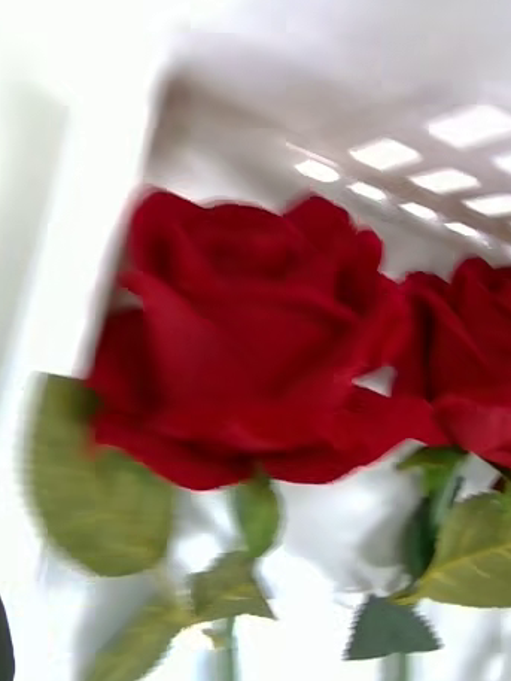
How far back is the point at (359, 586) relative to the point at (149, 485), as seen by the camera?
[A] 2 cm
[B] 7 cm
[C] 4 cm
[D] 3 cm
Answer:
B
